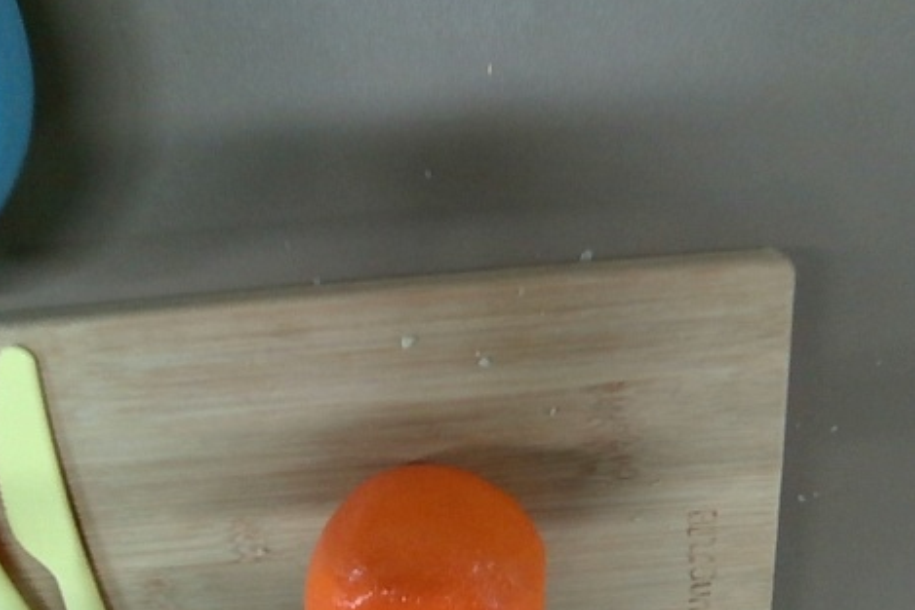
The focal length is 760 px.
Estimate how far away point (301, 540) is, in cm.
25.4
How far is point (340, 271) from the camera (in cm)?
23.3
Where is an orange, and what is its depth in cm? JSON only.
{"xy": [428, 589], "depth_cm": 19.6}
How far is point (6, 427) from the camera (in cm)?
23.3
